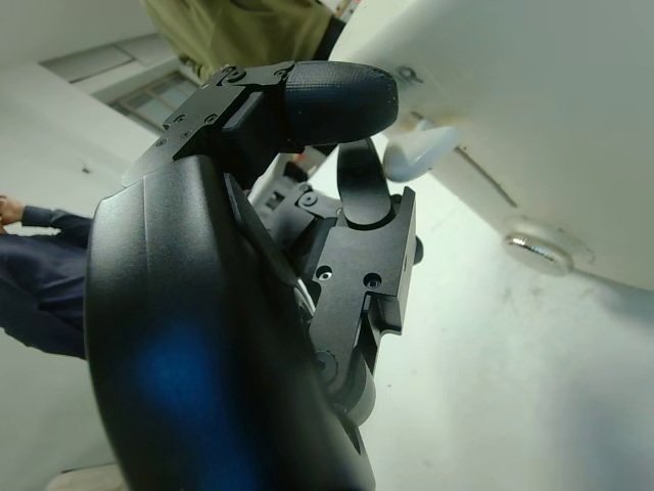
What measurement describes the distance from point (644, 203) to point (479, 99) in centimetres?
5.8

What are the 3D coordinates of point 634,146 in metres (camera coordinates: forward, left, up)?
(0.075, -0.081, 0.023)

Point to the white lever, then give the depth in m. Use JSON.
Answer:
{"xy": [421, 155], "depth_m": 0.099}

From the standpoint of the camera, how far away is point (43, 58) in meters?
2.404

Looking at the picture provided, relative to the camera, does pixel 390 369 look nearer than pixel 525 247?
No

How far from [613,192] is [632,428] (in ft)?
0.330

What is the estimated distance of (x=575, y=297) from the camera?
0.522 feet

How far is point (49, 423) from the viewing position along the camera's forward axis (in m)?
1.576

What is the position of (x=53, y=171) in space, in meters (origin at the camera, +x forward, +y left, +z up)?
(2.092, 1.851, 0.460)

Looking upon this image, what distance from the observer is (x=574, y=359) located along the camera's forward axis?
145 mm

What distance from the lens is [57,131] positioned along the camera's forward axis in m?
2.212

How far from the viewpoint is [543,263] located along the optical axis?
0.140 meters

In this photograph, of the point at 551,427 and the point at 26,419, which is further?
the point at 26,419

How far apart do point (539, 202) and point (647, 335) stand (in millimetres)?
81

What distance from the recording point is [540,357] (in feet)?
0.517

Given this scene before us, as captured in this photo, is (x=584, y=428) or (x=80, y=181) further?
(x=80, y=181)

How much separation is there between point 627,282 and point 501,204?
0.206 feet

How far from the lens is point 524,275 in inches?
7.34
